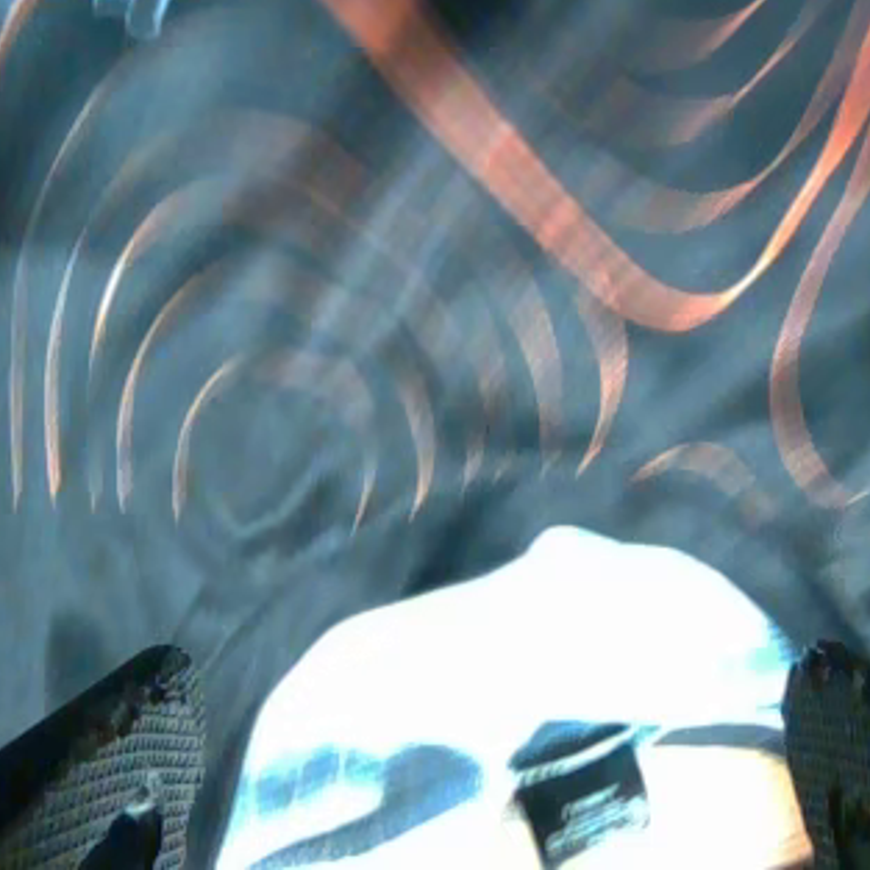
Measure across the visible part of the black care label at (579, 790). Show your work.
Physical span ≈ 3.1 cm
Edge pixels: (521, 803), (641, 777)
Span in the image = √((641 - 521)² + (803 - 777)²) = 123 px
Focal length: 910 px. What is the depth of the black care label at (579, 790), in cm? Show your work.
Depth = focal length × physical span / span in the image = 910 × 3.1 / 123 = 22.9 cm
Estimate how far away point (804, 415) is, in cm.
17.4
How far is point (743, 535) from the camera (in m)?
0.188
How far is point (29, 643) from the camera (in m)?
0.155
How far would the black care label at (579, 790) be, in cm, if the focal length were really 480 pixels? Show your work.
Depth = focal length × physical span / span in the image = 480 × 3.1 / 123 = 12.1 cm
